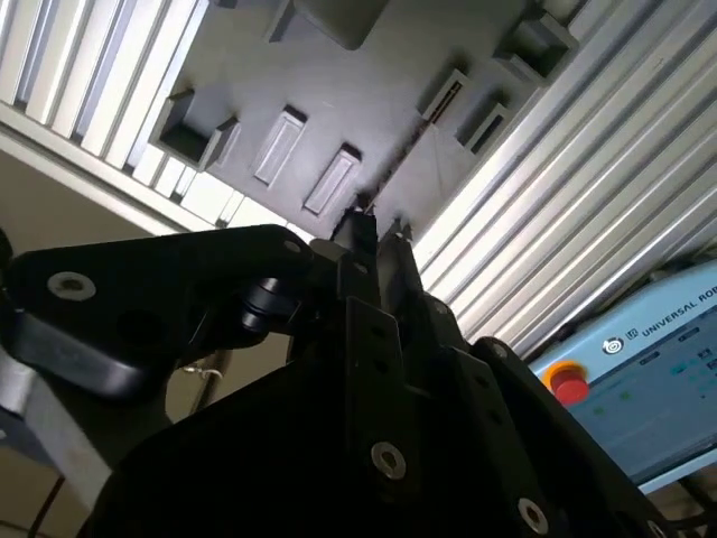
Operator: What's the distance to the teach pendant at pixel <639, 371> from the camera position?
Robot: 388 mm
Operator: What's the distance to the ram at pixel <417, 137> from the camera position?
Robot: 311 mm
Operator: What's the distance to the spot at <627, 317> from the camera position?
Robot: 358 mm
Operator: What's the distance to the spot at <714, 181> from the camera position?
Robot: 335 mm
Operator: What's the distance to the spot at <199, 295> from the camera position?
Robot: 88 mm
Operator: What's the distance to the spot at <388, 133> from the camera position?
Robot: 313 mm
